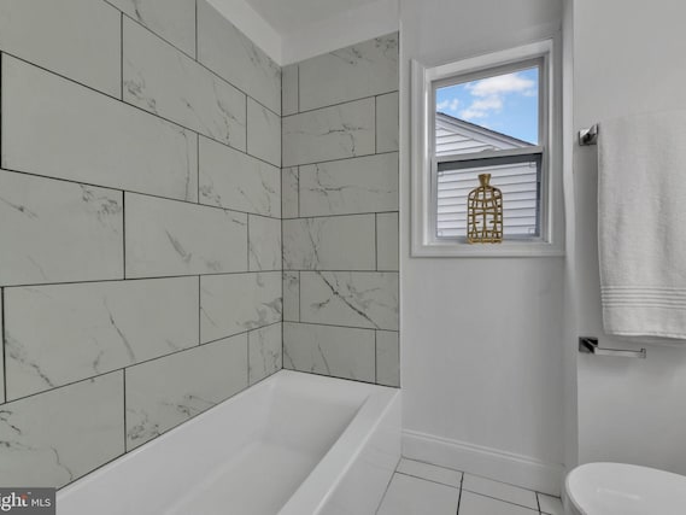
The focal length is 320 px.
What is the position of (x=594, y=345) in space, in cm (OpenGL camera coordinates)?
(100, -35, -121)

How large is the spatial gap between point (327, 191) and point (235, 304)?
809mm

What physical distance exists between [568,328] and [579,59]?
112 cm

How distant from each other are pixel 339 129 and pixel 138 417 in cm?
165

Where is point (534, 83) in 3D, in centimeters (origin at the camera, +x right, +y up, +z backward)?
(98, 89, -158)

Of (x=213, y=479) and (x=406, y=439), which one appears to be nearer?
(x=213, y=479)

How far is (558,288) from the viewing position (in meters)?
1.43

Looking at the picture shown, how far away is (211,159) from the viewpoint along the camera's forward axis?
1541 millimetres

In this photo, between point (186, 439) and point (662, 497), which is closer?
point (662, 497)

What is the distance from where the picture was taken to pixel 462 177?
5.68 feet

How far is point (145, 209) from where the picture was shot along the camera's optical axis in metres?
1.26

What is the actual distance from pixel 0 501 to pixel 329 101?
2.03 meters

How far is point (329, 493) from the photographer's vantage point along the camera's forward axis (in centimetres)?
100

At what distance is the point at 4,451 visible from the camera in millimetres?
921

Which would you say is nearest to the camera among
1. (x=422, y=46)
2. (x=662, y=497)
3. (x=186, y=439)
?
(x=662, y=497)

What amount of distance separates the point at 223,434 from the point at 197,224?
100 centimetres

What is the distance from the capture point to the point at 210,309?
1.54 m

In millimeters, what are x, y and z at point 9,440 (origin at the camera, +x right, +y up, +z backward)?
(-919, -506, -928)

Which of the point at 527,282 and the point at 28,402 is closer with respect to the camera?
the point at 28,402

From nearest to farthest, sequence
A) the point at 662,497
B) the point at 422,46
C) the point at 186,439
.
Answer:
the point at 662,497 → the point at 186,439 → the point at 422,46

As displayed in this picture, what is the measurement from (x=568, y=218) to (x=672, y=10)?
0.81 metres

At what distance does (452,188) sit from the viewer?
1.75 meters

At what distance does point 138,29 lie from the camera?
1.23 meters
